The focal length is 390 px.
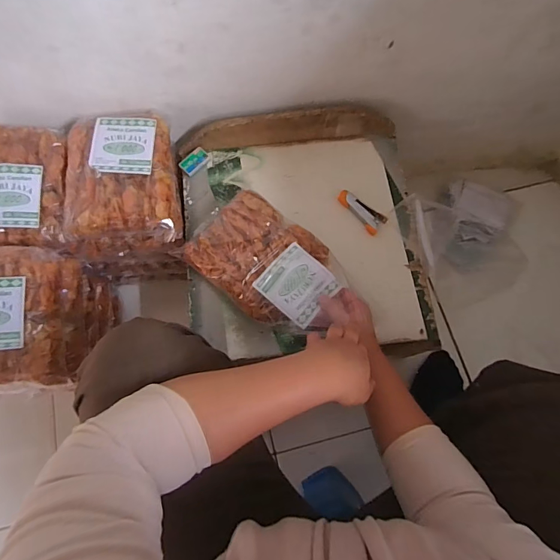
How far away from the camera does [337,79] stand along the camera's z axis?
2.061 ft

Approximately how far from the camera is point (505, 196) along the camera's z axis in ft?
2.880

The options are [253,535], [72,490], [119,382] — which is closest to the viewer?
[72,490]

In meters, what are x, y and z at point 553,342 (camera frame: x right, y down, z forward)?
(0.508, 0.116, 0.743)

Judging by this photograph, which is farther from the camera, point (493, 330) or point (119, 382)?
point (493, 330)

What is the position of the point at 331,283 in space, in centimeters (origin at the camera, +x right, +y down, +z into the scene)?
(7.7, 0.5, 59.2)

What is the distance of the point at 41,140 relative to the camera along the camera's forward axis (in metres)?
0.617

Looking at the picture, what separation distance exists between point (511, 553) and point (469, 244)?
0.631m

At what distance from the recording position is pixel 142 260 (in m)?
0.712

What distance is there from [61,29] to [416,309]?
64.9 centimetres

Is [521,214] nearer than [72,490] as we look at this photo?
No

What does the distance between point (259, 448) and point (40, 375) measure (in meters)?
0.312

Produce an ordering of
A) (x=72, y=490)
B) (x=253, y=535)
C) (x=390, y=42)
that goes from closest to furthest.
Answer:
(x=72, y=490) → (x=253, y=535) → (x=390, y=42)

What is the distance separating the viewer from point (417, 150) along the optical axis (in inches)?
32.53

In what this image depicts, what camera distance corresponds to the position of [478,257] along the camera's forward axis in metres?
0.793

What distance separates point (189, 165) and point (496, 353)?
67.1 cm

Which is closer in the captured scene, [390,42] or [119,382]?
[119,382]

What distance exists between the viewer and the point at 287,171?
27.74 inches

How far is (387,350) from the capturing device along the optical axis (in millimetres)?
654

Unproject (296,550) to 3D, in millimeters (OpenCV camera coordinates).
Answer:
(11, 188, 279)

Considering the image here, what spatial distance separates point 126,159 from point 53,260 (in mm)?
188

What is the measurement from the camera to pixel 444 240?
814 millimetres

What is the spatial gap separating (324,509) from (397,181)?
0.536m
